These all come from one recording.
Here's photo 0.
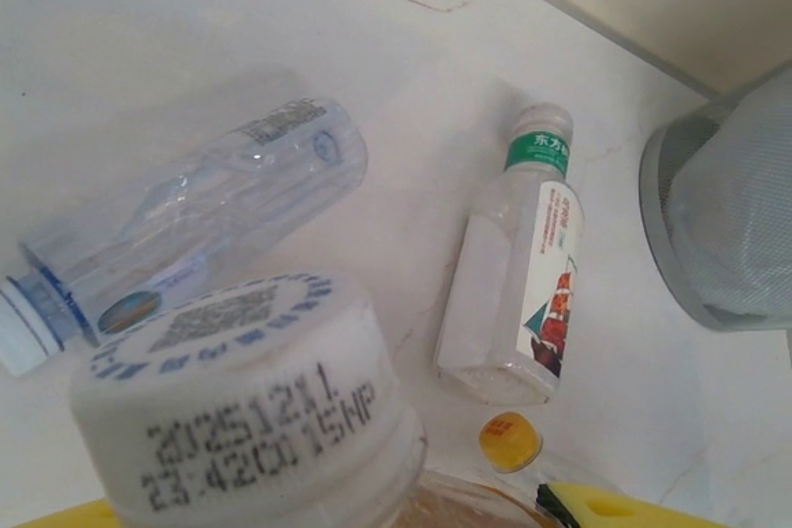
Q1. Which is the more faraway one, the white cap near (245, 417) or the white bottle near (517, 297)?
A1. The white bottle.

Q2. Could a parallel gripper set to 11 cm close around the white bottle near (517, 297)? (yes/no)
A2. Yes.

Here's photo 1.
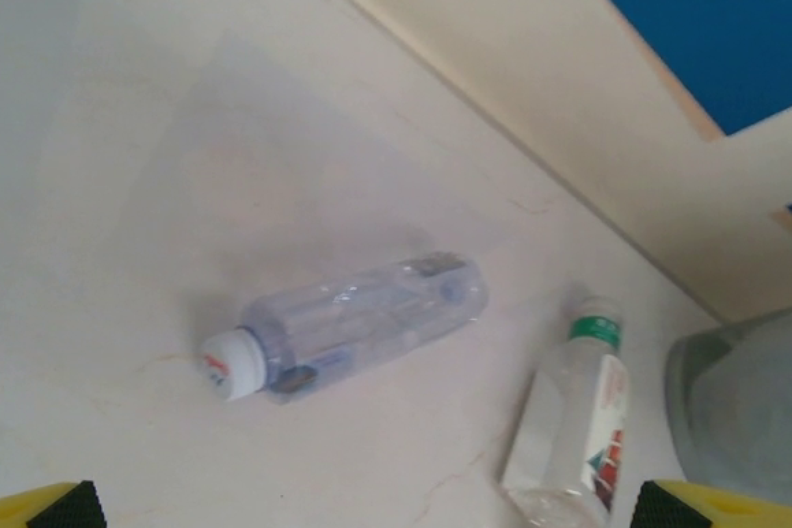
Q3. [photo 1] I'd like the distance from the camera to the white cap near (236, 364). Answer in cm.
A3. 24.2 cm.

